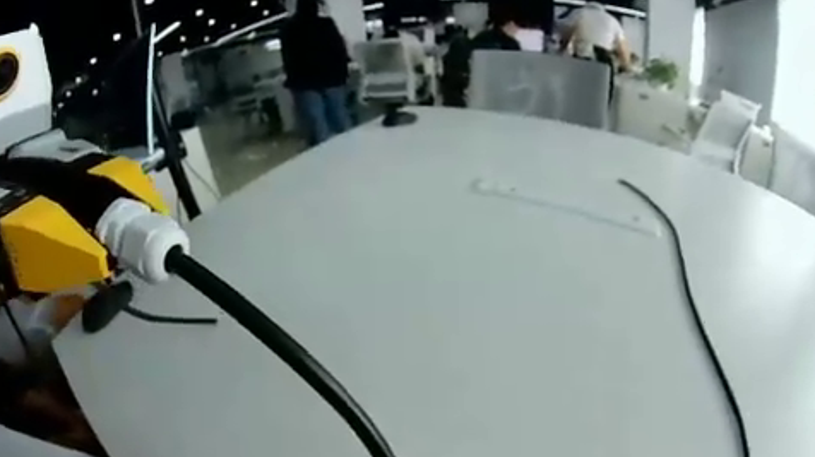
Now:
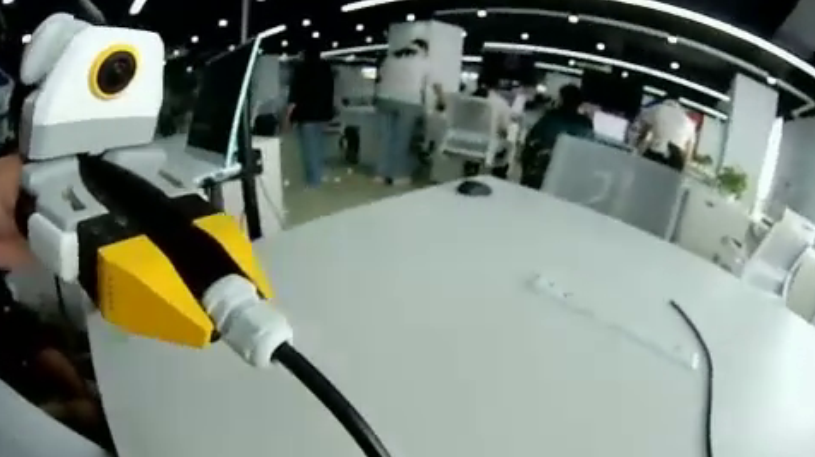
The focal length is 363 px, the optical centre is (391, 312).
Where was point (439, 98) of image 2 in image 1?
[348, 50]
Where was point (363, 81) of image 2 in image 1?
[270, 54]
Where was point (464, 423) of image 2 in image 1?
[438, 326]
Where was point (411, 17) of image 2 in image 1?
out of view
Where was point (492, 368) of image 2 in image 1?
[453, 270]
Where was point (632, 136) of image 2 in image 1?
[552, 47]
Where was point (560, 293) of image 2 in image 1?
[505, 191]
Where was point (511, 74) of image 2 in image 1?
[416, 11]
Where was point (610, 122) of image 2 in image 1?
[526, 36]
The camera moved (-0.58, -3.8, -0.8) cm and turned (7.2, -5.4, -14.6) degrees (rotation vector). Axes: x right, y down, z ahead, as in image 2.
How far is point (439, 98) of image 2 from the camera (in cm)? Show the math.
Same point in image 1: (348, 50)
Lens distortion: too large to triangulate
Depth ≈ 327.4 cm
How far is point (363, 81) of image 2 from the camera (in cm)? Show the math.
Same point in image 1: (270, 54)
Lens distortion: too large to triangulate
Depth ≈ 429.8 cm
